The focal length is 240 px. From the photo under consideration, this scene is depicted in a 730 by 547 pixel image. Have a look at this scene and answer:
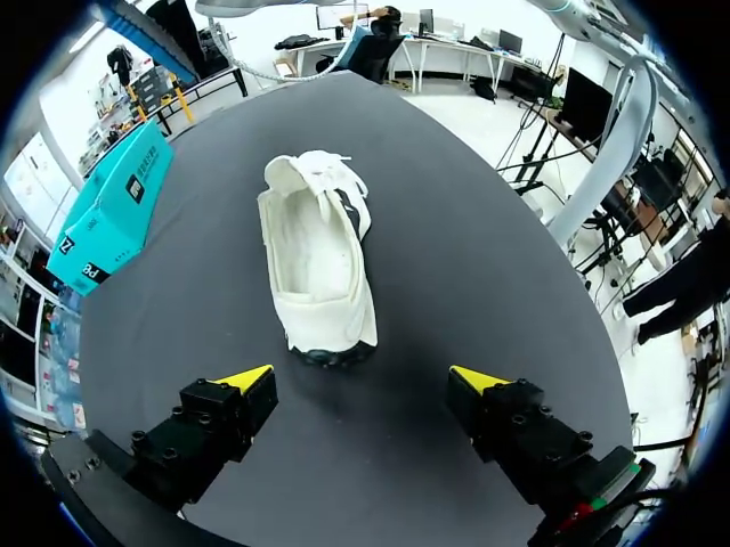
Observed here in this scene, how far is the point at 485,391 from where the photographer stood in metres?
0.076

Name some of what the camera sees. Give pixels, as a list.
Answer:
- shoe (317, 263)

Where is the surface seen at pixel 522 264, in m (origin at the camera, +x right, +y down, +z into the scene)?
(0.218, -0.020, 0.276)

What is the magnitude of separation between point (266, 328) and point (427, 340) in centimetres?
17.7

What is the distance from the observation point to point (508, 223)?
0.308m

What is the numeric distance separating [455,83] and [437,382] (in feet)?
13.298

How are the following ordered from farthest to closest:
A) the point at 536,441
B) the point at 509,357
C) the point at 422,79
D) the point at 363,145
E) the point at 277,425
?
the point at 422,79 → the point at 363,145 → the point at 509,357 → the point at 277,425 → the point at 536,441

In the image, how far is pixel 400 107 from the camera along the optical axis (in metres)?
0.484

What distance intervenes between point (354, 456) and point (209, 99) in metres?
3.473

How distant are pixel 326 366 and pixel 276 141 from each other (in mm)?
455

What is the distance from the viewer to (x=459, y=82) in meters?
2.588

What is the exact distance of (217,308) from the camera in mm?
265

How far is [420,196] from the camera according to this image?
1.089 feet

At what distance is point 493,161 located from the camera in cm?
154.1

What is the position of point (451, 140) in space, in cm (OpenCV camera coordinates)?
(17.9, -28.1, 40.7)

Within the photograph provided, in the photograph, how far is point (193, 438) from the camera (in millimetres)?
44

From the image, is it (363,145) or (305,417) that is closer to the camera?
(305,417)

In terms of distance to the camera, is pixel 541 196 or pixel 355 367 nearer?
pixel 355 367
